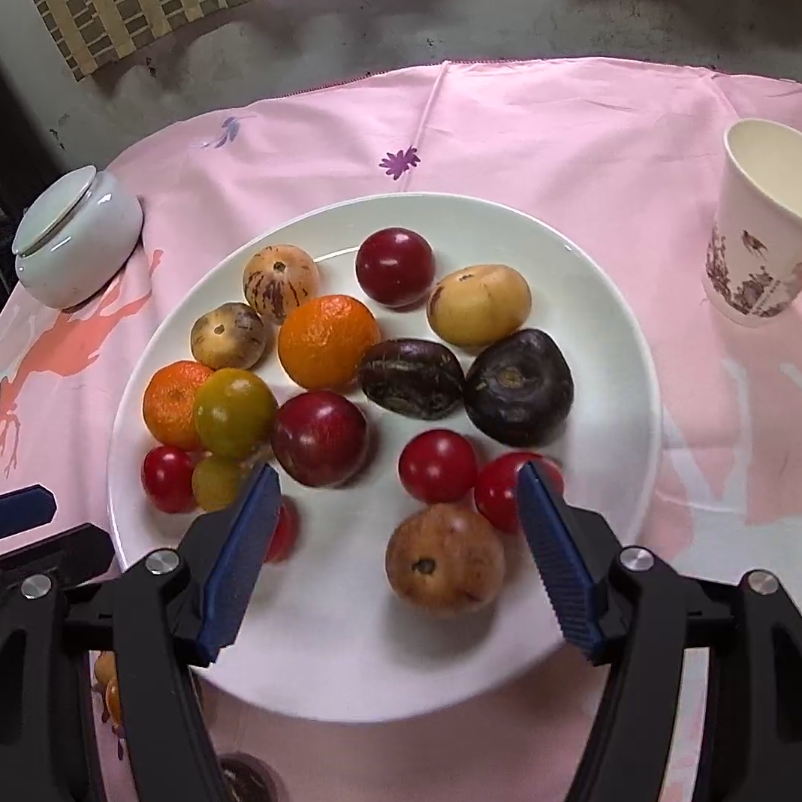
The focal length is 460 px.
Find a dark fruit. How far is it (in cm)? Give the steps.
Pixel: (520, 381)
Endpoints: (470, 419), (567, 366)
Size in the image = √((567 - 470)² + (419 - 366)²) = 111 px
Physical size ≈ 4.4 cm
Depth = focal length · physical size / size in the image = 460 · 4.4 / 111 = 18.2 cm
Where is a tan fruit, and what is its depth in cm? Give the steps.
Pixel: (479, 304)
Endpoints: (429, 323), (528, 286)
Size in the image = √((528 - 429)² + (323 - 286)²) = 106 px
Physical size ≈ 4.5 cm
Depth = focal length · physical size / size in the image = 460 · 4.5 / 106 = 19.5 cm
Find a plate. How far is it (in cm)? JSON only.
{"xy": [329, 643], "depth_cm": 15.8}
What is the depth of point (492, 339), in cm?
19.3
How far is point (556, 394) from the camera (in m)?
0.17
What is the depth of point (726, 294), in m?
0.18
